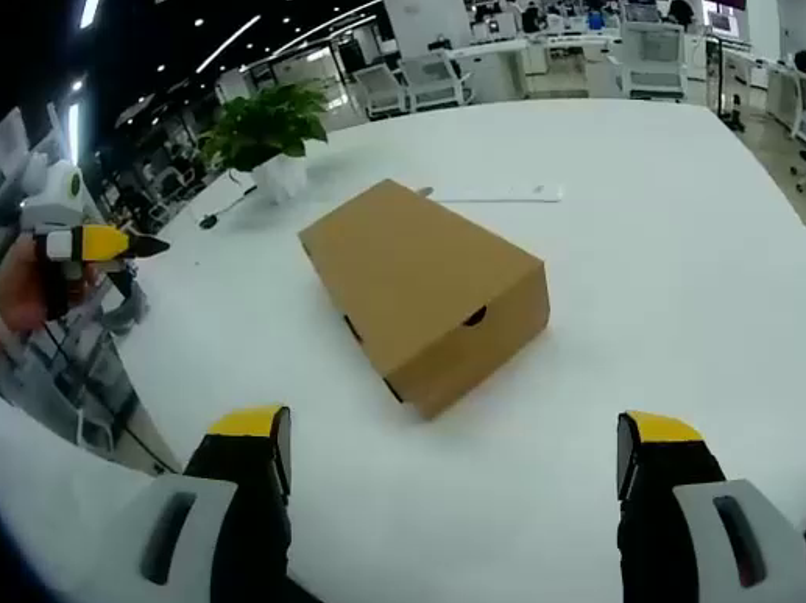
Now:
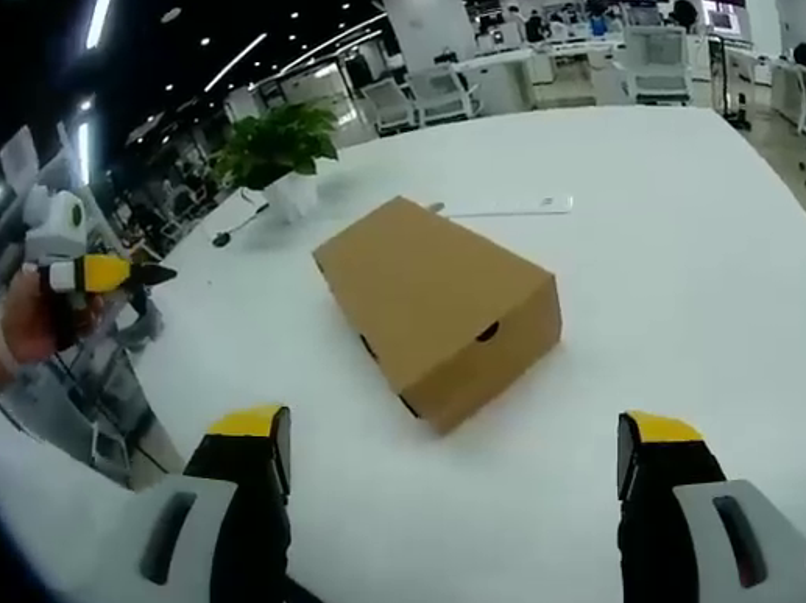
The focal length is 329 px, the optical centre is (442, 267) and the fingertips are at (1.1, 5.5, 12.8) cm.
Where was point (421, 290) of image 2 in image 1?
[408, 273]
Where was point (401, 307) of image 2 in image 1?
[387, 289]
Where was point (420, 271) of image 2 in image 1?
[407, 254]
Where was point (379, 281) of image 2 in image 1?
[366, 262]
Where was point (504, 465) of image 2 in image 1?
[491, 451]
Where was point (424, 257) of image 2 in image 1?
[413, 240]
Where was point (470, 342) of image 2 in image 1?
[456, 326]
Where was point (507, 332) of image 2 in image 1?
[494, 317]
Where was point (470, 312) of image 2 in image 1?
[458, 296]
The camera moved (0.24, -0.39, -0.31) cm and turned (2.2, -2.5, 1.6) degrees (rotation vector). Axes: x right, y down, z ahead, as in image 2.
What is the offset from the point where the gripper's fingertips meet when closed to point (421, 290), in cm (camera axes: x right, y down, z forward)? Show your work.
Same point in image 1: (408, 273)
Lens distortion: small
Without the rotation = (408, 273) rotated by (-2.2, 2.5, -1.6) degrees = (423, 286)
Parallax in y = 286 − 290 = -4 px, too small to triangulate
Estimated depth ≈ 29.7 cm
Right of the camera = (x − centre x) × depth ÷ focal length = (421 − 442) × 29.7 ÷ 329 = -1.9 cm
Down from the camera = (y − centre y) × depth ÷ focal length = (290 − 267) × 29.7 ÷ 329 = 2.1 cm
Offset = (right, down, depth) − fingertips = (-1.9, 2.1, 29.7) − (1.1, 5.5, 12.8) = (-3.0, -3.4, 16.9) cm
Between the fingers? no
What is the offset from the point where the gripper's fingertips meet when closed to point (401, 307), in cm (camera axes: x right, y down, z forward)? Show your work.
Same point in image 1: (387, 289)
Lens distortion: small
Without the rotation = (387, 289) rotated by (-2.2, 2.5, -1.6) degrees = (402, 303)
Parallax in y = 303 − 307 = -4 px, too small to triangulate
Estimated depth ≈ 28.7 cm
Right of the camera = (x − centre x) × depth ÷ focal length = (401 − 442) × 28.7 ÷ 329 = -3.6 cm
Down from the camera = (y − centre y) × depth ÷ focal length = (307 − 267) × 28.7 ÷ 329 = 3.5 cm
Offset = (right, down, depth) − fingertips = (-3.6, 3.5, 28.7) − (1.1, 5.5, 12.8) = (-4.7, -2.0, 15.9) cm
Between the fingers? no
